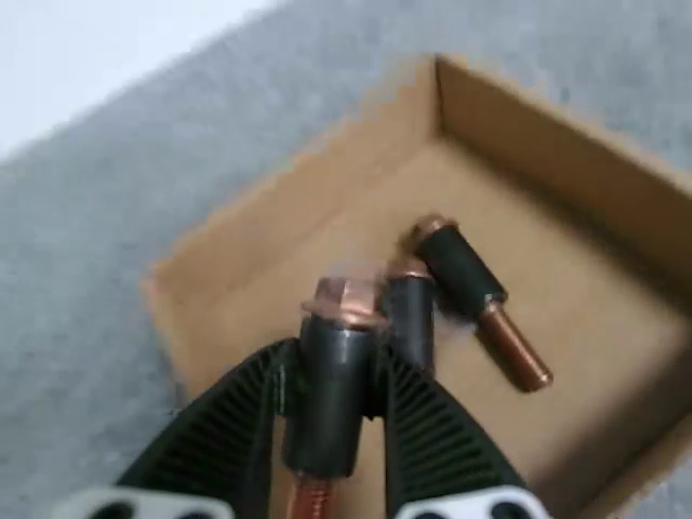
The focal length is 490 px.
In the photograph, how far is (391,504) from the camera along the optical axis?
80mm

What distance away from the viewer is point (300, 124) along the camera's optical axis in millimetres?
265

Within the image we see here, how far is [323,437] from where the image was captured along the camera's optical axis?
11.4 cm

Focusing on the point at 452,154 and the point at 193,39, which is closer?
the point at 452,154

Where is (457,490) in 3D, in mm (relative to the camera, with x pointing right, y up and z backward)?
(16, -38, -81)

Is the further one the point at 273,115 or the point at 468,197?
the point at 273,115

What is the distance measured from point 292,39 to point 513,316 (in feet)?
0.763

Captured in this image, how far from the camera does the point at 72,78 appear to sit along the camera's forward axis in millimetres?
325

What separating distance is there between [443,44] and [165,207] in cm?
17.4

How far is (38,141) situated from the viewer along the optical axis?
33.8 cm

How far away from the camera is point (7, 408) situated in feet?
0.730

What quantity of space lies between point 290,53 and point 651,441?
0.274 metres

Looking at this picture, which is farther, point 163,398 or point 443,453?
point 163,398

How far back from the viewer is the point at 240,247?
0.662 feet

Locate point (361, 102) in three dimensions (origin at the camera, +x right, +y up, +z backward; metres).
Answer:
(0.001, 0.084, -0.260)

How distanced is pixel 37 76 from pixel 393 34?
0.230 metres

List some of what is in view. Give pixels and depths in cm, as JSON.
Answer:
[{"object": "cardboard box", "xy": [541, 142], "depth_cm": 18.1}]

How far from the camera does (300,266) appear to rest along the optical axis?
0.211m
